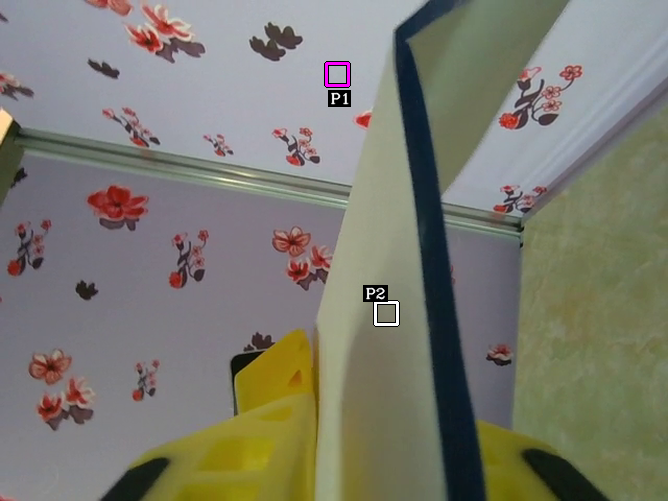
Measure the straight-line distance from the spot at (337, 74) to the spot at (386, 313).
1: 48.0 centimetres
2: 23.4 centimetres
1: 48.0 centimetres

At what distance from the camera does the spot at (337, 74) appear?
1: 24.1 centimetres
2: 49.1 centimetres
2: 49.1 centimetres

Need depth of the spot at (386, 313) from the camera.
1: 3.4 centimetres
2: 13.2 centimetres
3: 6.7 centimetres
3: 6.7 centimetres

